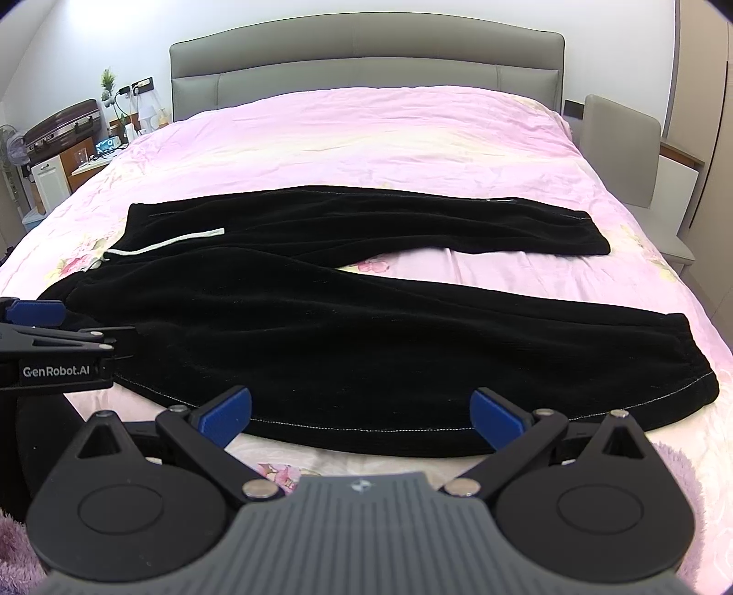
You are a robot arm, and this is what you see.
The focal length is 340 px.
Input: which one is more distant the spot at x=391, y=331 or the spot at x=397, y=280
Output: the spot at x=397, y=280
Input: depth from camera for the spot at x=416, y=334
I need it in meters.
Output: 0.352 m
Input: Estimate the extra distance from the camera to the spot at x=555, y=75 compared with the spot at x=627, y=224. I need it in meters.
Output: 0.528 m
Input: Pick the farther one: the spot at x=532, y=447 or the spot at x=262, y=111.
Output: the spot at x=262, y=111
